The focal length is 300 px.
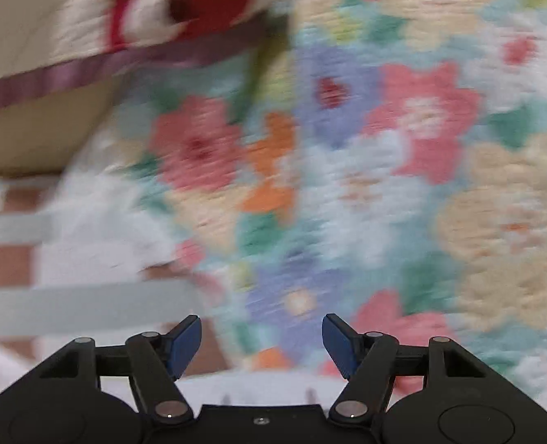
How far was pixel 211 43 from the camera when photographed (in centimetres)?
38.3

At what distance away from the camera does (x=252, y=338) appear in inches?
12.49

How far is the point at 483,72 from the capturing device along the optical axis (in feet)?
0.806

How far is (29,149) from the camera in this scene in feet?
1.207

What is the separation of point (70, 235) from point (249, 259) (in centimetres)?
24.5

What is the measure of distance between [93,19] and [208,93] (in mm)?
211

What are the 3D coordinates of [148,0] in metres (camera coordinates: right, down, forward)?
(-0.155, -0.294, 0.297)

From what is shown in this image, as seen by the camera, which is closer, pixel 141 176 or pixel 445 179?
pixel 445 179

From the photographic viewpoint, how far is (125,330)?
10.89 inches

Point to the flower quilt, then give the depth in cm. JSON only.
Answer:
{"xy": [387, 173], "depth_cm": 33.5}

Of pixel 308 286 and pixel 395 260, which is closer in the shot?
pixel 395 260

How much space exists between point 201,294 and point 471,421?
1.132 ft

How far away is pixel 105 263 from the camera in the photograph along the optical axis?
331 millimetres

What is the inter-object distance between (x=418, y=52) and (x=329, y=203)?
239 mm

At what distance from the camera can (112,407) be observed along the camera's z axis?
0.048m

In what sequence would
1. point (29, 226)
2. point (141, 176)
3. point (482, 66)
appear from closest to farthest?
point (482, 66) < point (29, 226) < point (141, 176)

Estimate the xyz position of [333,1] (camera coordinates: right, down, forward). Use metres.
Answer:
(0.099, -0.358, 0.393)

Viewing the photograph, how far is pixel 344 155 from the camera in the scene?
0.375 m
